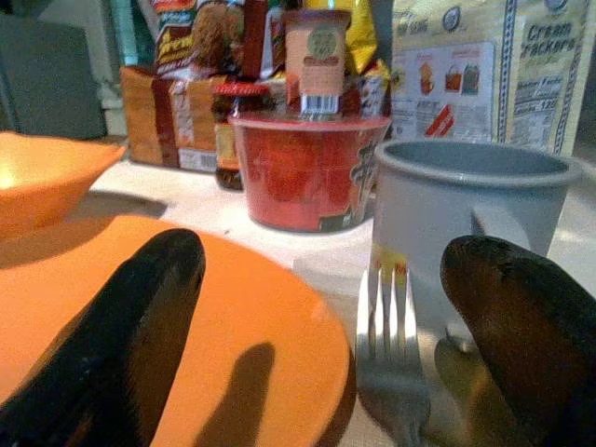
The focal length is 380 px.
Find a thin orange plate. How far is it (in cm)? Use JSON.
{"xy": [262, 377], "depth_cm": 13.0}
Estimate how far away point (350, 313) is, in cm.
18.3
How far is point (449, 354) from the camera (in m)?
0.143
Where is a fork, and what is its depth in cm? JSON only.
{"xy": [389, 379], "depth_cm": 13.2}
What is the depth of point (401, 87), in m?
0.332
